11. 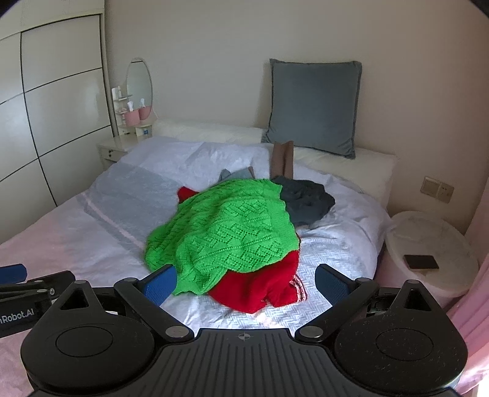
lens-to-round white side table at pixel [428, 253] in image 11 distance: 24 in.
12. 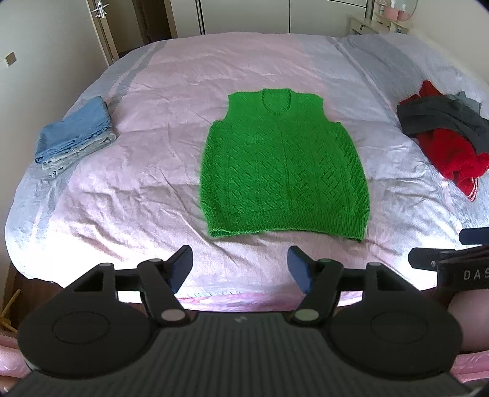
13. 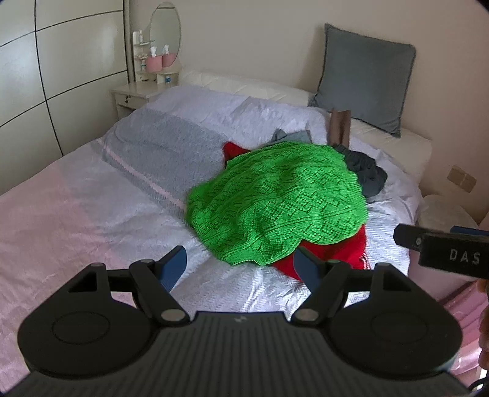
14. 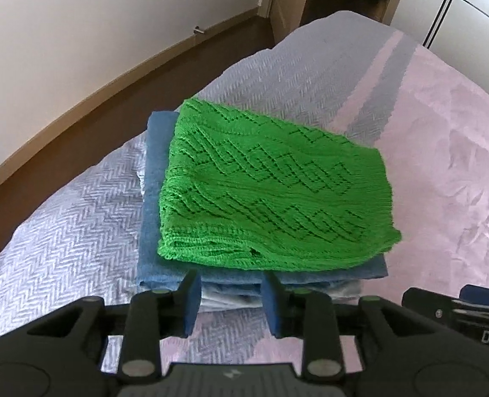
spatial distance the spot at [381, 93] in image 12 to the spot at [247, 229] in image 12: 31 in.
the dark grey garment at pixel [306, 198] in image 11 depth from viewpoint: 26 in.
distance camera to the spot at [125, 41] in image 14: 50 in.
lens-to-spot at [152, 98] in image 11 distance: 56 in.
